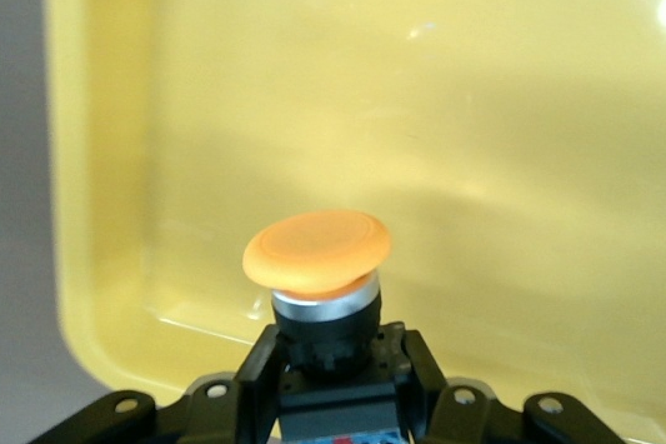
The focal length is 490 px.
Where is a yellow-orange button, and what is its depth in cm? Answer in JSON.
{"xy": [310, 255], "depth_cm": 12.4}
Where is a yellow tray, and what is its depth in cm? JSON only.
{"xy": [519, 68], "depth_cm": 18.6}
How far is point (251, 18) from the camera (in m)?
0.19
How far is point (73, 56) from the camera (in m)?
0.18
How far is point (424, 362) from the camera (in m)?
0.13
